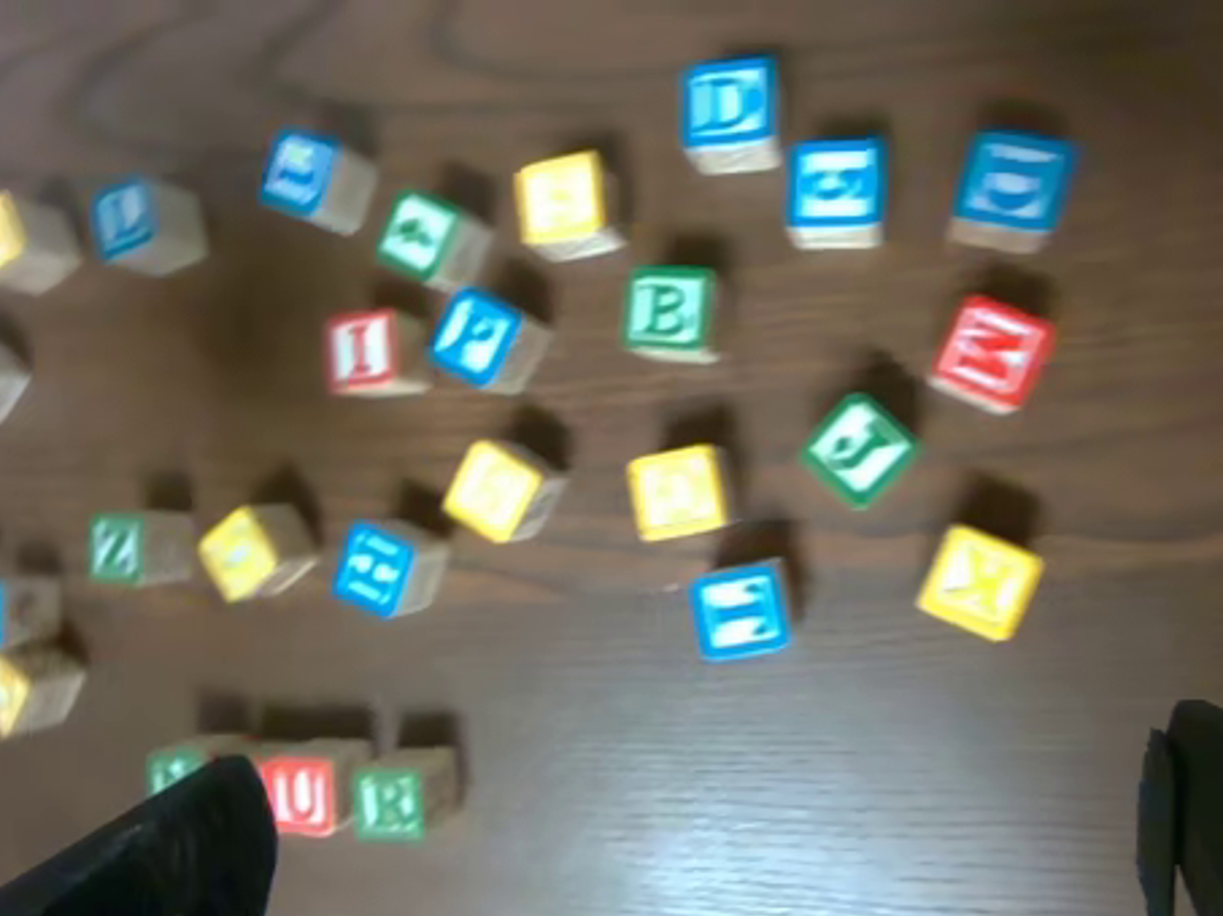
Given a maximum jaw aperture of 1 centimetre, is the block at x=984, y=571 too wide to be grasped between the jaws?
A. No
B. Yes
B.
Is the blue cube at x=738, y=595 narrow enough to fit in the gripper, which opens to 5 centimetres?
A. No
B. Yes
B.
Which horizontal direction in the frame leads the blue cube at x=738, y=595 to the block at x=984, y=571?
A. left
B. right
B.
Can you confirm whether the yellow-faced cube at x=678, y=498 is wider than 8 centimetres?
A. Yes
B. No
B.
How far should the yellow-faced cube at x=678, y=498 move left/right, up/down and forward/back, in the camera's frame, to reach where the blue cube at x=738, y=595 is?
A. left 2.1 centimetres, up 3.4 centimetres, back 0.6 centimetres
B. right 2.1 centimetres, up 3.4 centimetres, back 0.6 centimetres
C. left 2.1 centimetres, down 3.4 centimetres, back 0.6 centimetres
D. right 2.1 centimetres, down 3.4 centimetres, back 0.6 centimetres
D.
